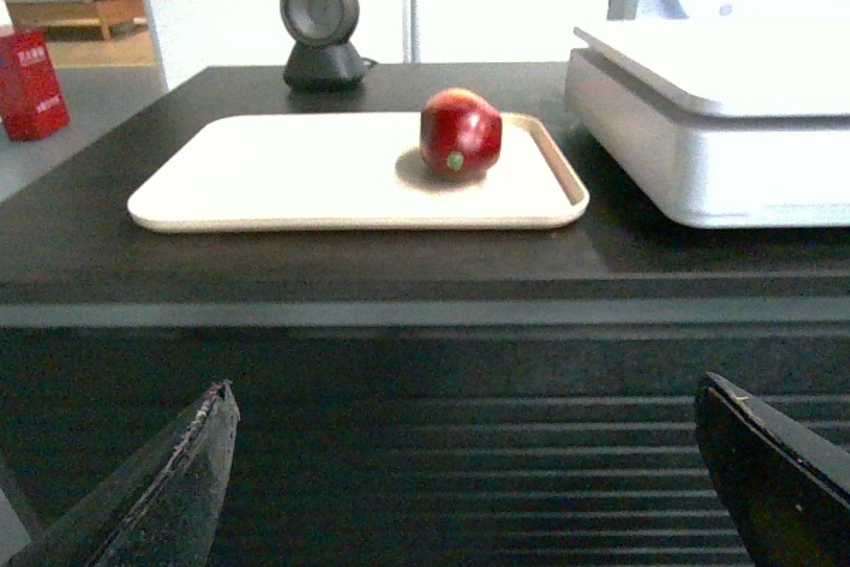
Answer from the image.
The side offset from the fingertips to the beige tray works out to 5.0 cm to the left.
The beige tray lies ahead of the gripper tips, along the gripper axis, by 34.7 cm.
